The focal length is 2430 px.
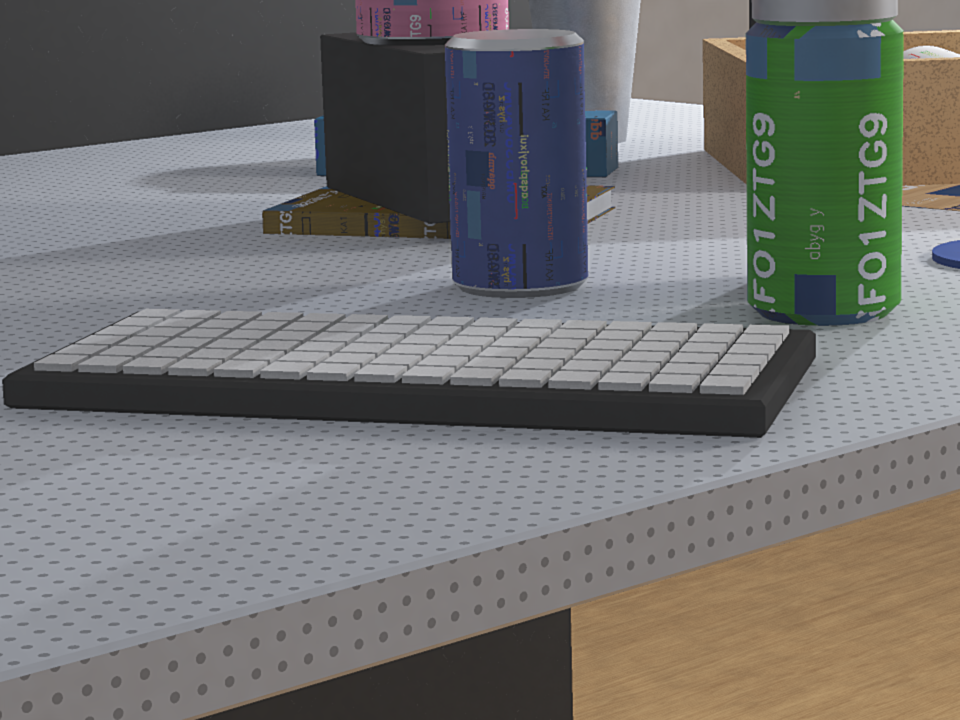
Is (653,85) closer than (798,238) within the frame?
No

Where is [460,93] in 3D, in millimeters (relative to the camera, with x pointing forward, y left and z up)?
(1138, 9, 125)

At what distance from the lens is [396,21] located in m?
1.319

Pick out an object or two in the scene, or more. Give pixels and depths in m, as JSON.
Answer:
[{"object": "jar", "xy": [824, 160], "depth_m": 1.045}, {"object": "keyboard", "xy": [427, 371], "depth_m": 0.921}]

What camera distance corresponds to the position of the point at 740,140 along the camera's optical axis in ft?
4.928

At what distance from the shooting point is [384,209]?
134.7 centimetres

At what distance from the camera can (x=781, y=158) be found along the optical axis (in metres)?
1.052

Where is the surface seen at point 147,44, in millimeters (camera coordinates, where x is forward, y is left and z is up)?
(1796, 246, 234)

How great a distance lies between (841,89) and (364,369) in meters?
0.257

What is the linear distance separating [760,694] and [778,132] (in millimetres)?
2033

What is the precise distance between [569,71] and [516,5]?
900 mm

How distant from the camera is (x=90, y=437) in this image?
90.5 cm

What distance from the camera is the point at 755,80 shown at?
1.058 metres

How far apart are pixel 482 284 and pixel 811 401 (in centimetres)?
26.1

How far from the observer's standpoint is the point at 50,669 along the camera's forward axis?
0.659 meters

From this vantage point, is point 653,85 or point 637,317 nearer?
point 637,317

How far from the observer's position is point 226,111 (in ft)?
6.069

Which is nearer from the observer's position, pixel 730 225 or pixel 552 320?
pixel 552 320
